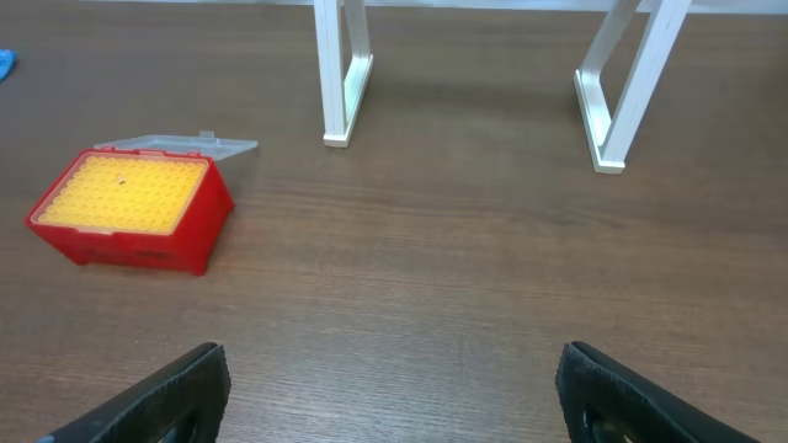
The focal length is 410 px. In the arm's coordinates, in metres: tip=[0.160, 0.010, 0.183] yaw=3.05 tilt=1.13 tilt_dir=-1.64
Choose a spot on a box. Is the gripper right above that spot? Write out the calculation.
Box: pixel (129, 211)
Going straight down, the gripper lands: below the picture
Error right in the picture ≈ -0.213 m
Error up in the picture ≈ 0.154 m
Picture right, in the arm's axes = (cos(yaw), sin(yaw)) = (cos(3.05), sin(3.05)) = (-0.996, 0.091)
Picture up, in the arm's axes = (-sin(yaw), cos(yaw)) = (-0.091, -0.996)
Move = error right × picture right + error up × picture up = -0.213 × (-0.996, 0.091) + 0.154 × (-0.091, -0.996) = (0.198, -0.173) m
New position = tip + move = (0.160, 0.010) + (0.198, -0.173) = (0.358, -0.163) m
Length of the move = √(0.198² + (-0.173)²) = 0.263 m
Lined up (within 0.02 m)? 0.263 ≥ 0.02, so no
